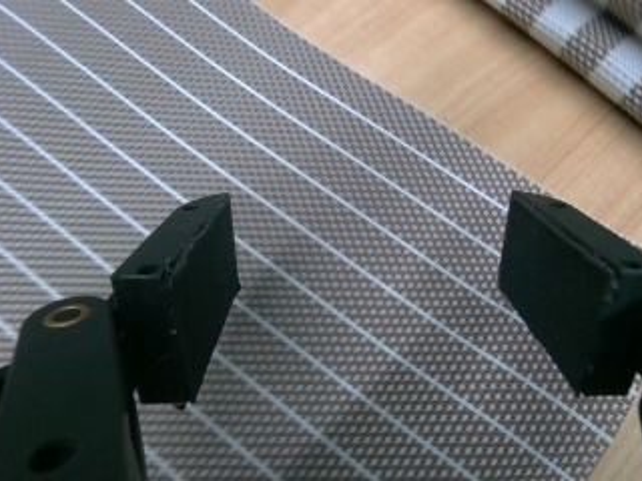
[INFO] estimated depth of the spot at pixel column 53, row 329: 6.5 cm
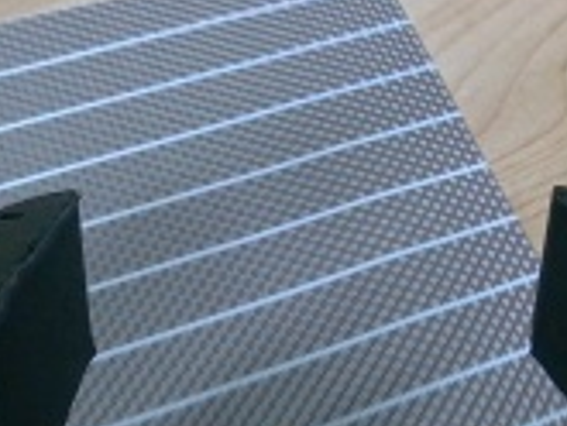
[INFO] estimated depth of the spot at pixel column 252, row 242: 14.6 cm
